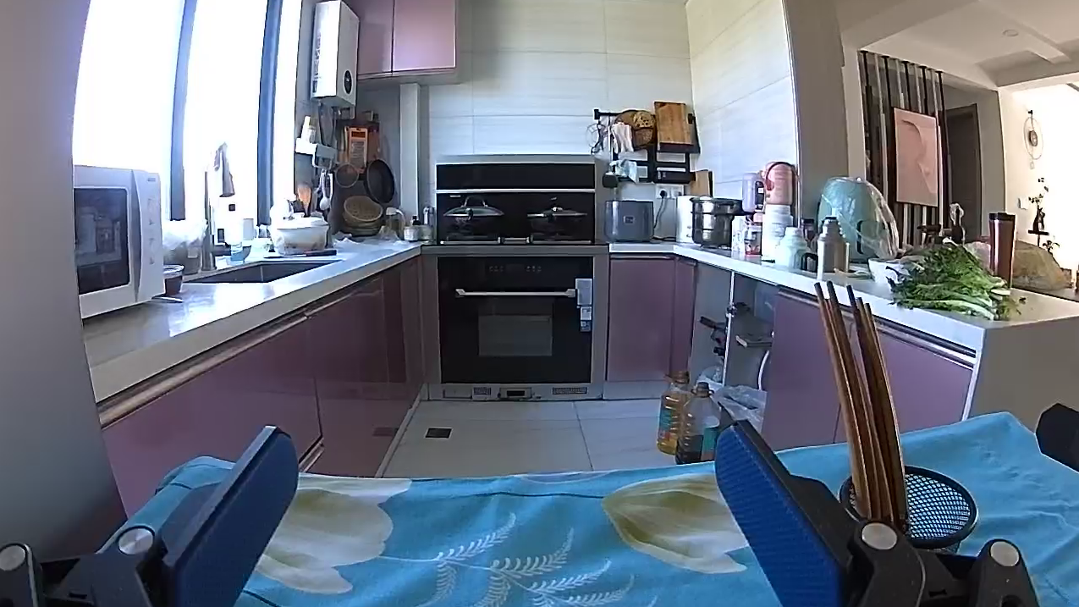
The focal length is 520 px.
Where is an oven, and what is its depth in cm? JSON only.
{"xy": [515, 319], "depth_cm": 257.0}
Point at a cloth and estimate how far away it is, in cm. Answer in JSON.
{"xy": [501, 582], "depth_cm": 30.6}
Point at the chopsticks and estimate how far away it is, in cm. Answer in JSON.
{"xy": [861, 404], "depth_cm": 24.9}
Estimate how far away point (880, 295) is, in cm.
89.7
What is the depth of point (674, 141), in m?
2.898
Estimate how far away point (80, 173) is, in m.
0.598
